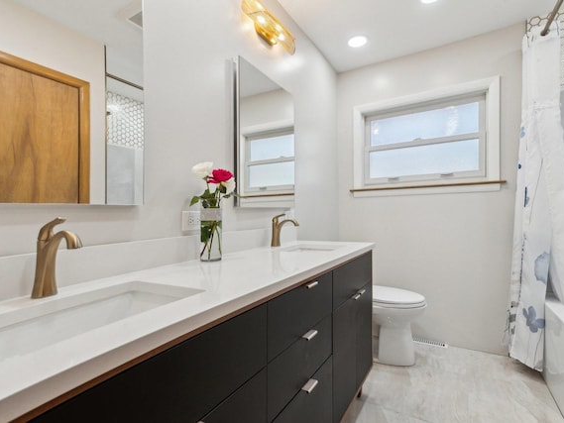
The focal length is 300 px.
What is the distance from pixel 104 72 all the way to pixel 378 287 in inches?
88.6

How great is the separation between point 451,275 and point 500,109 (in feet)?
4.36

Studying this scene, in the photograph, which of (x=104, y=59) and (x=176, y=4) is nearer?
(x=104, y=59)

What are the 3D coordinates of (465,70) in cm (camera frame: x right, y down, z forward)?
(146, -112, 242)

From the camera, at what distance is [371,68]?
2.80m

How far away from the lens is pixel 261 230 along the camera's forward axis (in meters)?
1.82

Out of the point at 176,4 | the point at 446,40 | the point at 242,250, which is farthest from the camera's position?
the point at 446,40

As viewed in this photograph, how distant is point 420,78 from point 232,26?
1.75 meters

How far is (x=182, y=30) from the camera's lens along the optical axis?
4.28 feet

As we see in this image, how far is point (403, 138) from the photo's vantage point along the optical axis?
274cm

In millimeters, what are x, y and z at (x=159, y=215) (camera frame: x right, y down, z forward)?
(-479, 16, 1191)

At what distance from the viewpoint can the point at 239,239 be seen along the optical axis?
1626 mm

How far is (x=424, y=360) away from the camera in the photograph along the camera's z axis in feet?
7.29

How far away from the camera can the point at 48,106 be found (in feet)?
2.75

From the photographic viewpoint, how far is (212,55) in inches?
57.9

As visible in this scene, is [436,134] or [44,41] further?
[436,134]

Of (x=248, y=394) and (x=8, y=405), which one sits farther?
(x=248, y=394)

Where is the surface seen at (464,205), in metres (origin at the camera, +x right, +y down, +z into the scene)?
(1.45, -0.05, 2.41)

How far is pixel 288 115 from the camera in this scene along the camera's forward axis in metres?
2.11

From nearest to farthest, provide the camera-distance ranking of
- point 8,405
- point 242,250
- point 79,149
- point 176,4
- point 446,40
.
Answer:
point 8,405 < point 79,149 < point 176,4 < point 242,250 < point 446,40

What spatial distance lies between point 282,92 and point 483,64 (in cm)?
163

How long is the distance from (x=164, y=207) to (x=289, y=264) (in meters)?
0.55

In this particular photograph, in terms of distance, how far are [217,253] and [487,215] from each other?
213 cm
